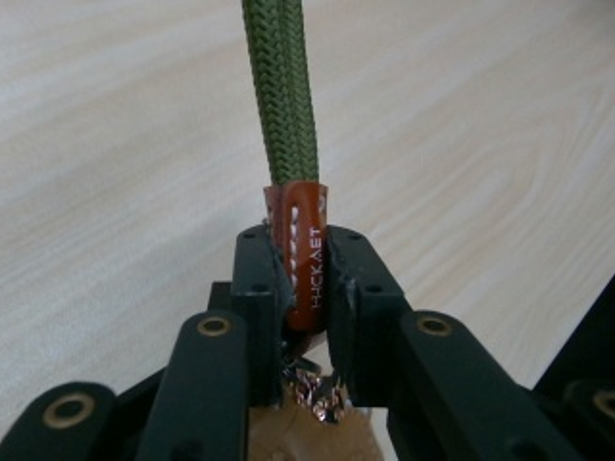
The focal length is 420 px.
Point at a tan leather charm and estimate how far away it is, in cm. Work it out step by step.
Position in the image: (295, 198)
Endpoints: (295, 181), (295, 329)
Size in the image = 329 - 181 = 148 px
Physical size: about 3.3 cm
Distance from the camera = focal length * physical size / size in the image = 420 * 3.3 / 148 = 9.4 cm
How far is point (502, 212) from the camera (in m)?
0.180
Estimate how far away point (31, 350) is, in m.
0.121
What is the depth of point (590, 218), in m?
0.190
